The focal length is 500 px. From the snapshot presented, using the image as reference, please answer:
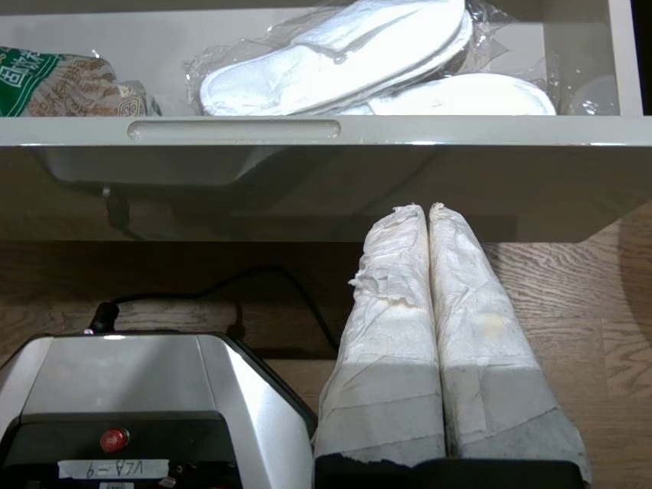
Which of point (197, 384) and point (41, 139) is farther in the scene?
point (197, 384)

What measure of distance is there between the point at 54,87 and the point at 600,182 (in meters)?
0.45

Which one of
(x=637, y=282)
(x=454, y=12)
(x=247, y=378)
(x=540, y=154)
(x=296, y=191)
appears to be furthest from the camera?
(x=637, y=282)

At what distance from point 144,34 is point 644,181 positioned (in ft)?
1.67

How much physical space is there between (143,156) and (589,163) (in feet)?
0.87

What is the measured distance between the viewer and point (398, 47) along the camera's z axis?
456mm

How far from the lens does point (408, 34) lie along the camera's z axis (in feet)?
1.50

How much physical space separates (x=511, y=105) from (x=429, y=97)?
75 mm

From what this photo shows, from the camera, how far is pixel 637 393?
0.72 m

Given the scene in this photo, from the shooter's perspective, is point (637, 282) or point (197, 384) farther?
point (637, 282)

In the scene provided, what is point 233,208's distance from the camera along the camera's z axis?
0.39 m

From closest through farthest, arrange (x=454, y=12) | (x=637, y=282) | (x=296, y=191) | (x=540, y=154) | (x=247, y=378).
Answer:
(x=540, y=154), (x=296, y=191), (x=454, y=12), (x=247, y=378), (x=637, y=282)

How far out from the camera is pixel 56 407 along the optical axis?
0.62 meters

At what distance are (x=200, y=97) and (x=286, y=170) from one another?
205mm

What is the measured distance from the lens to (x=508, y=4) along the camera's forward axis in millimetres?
499

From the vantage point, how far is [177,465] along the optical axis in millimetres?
585

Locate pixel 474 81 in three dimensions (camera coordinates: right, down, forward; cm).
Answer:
(14.0, -15.2, 45.2)

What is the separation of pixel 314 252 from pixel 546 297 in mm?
402

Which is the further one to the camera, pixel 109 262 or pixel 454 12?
pixel 109 262

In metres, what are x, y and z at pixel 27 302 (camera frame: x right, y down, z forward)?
(-0.517, 0.102, 0.924)

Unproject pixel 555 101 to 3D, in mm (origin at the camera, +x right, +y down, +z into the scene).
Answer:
(214, -133, 438)

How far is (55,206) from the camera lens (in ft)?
1.36

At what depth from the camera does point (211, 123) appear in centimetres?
29.1
